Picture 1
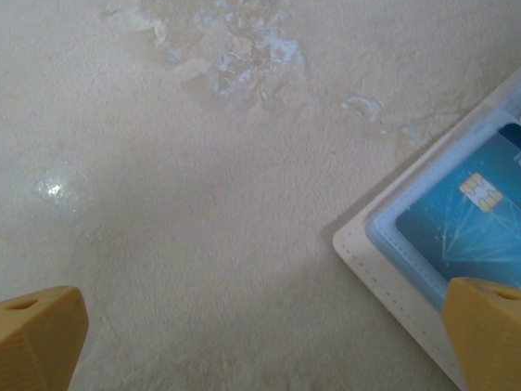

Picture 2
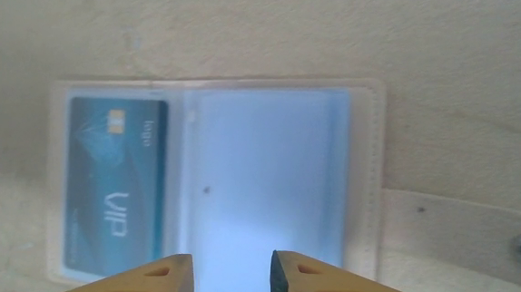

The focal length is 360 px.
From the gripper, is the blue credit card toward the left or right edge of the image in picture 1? right
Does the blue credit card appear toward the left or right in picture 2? left
